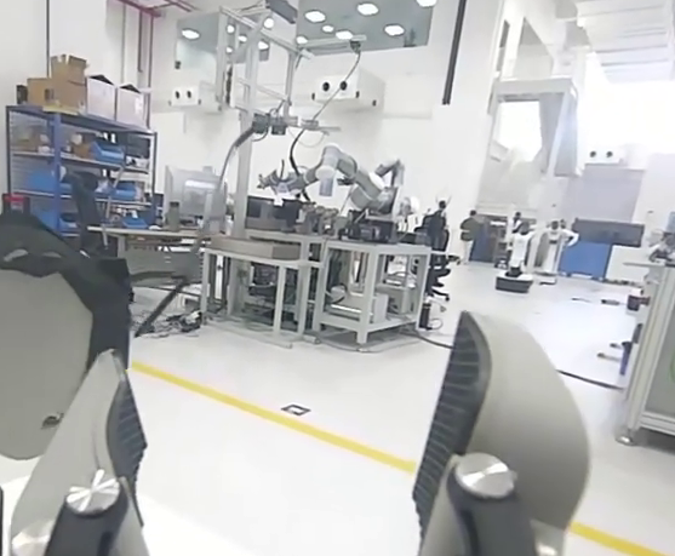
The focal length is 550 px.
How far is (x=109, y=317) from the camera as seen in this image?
0.440 feet

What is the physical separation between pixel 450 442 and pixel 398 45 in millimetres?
7309

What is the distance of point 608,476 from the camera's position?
2417 mm

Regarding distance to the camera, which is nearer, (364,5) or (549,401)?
(549,401)

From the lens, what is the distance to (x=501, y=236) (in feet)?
22.393

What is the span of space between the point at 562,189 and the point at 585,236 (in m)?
0.618

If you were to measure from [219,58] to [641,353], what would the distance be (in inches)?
141.09

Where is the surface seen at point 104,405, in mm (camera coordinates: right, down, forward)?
(-45, 25, 97)

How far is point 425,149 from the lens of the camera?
6.679m

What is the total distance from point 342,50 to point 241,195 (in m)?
2.972

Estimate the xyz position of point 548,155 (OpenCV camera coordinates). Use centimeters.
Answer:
(236.8, -133.8, 674.4)

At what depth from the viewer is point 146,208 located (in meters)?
4.508

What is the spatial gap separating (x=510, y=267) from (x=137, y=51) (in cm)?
522.1

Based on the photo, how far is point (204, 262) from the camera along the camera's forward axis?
14.231ft

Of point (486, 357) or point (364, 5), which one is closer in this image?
point (486, 357)

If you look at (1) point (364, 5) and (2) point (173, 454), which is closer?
(2) point (173, 454)

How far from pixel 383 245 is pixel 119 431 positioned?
4.074 meters

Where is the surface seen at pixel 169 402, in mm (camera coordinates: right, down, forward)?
(-866, 645, 2611)

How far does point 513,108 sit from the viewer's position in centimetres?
680.8

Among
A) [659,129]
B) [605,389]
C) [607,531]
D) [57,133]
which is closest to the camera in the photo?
[607,531]

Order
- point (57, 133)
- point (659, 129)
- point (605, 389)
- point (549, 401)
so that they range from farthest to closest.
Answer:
point (659, 129) > point (57, 133) > point (605, 389) > point (549, 401)

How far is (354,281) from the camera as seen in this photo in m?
4.440

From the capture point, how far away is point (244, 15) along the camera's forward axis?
4.279 metres
